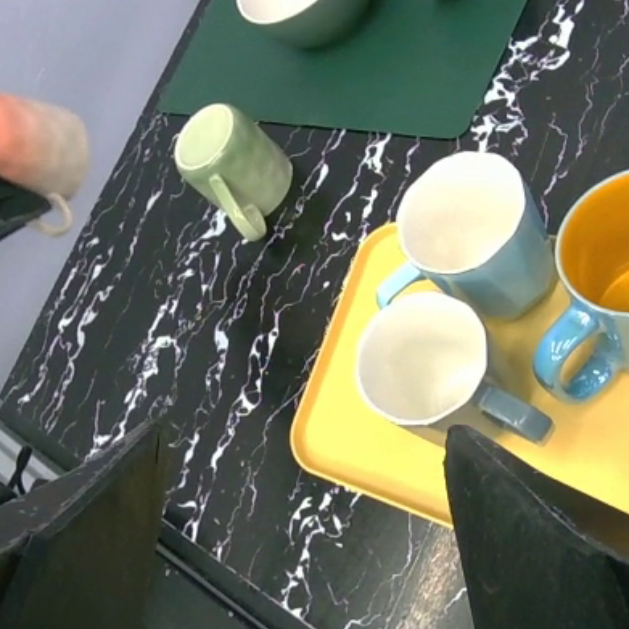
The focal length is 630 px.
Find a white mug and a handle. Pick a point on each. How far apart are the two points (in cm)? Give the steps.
White mug: at (425, 375), depth ≈ 36.5 cm
Handle: at (250, 222), depth ≈ 59.2 cm
Gap across the image ≈ 18.5 cm
Depth gap = 59.2 − 36.5 = 22.7 cm
Distance = √(gap across the image² + depth gap²) = √(18.5² + 22.7²) = 29.3 cm
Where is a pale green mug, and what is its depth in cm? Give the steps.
Position in the image: (226, 156)
Opposite edges: (188, 121), (277, 205)
Size in pixels = √((277 − 188)² + (205 − 121)²) = 122 px
True size ≈ 11.5 cm
Distance from the camera = focal length × true size ÷ size in pixels = 630 × 11.5 ÷ 122 = 59.4 cm
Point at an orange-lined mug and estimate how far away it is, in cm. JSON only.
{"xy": [28, 140], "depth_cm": 49.2}
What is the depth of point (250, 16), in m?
0.634
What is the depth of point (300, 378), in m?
0.548
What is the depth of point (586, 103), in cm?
48.7
